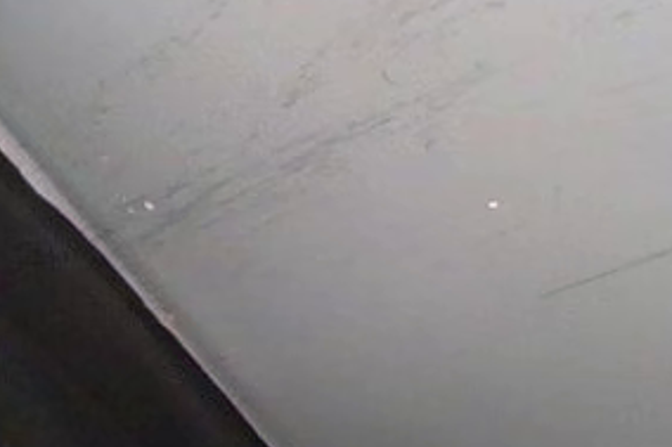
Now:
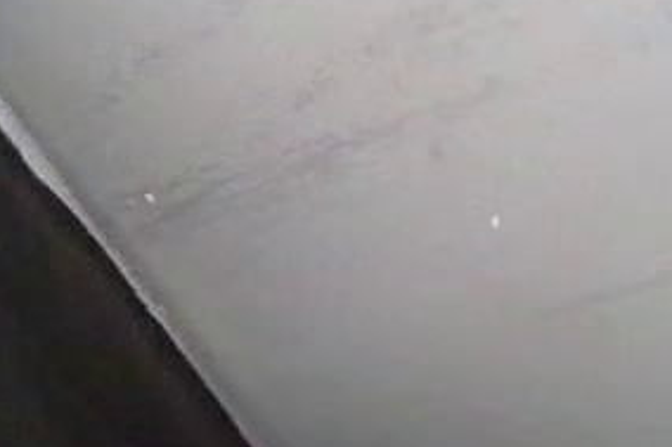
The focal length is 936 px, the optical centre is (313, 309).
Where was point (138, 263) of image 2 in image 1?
[143, 272]
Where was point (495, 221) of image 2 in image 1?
[493, 205]
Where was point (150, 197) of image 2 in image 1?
[149, 205]
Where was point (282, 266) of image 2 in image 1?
[285, 264]
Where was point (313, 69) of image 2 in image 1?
[300, 65]
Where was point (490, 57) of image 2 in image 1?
[475, 40]
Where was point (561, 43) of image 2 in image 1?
[545, 20]
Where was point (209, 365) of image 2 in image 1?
[221, 369]
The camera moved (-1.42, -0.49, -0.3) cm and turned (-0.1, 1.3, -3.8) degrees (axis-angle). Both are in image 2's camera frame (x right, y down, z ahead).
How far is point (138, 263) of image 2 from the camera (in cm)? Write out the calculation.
Same point in image 1: (143, 272)
Lens distortion: small
With the camera's turn undone = (143, 272) rotated by (0.1, -1.3, 3.8) degrees = (124, 258)
Disparity in x = 124 - 138 = -14 px
Pixels from centre = 124 - 313 = -189 px
Depth = (focal length · move right - pixels from centre · move ahead) / disparity = (936 · (-1.42) - (-189) · (-0.3)) / (-14) = (-1329.12 - 56.7) / (-14) = -1385.82 / (-14) = 99.0 cm
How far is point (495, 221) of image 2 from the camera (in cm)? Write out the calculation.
Same point in image 1: (493, 205)
Lens distortion: small
With the camera's turn undone = (493, 205) rotated by (0.1, -1.3, 3.8) degrees = (478, 215)
Disparity in x = 478 - 495 = -17 px
Pixels from centre = 478 - 313 = 165 px
Depth = (focal length · move right - pixels from centre · move ahead) / disparity = (936 · (-1.42) - 165 · (-0.3)) / (-17) = (-1329.12 - (-49.5)) / (-17) = -1279.62 / (-17) = 75.3 cm
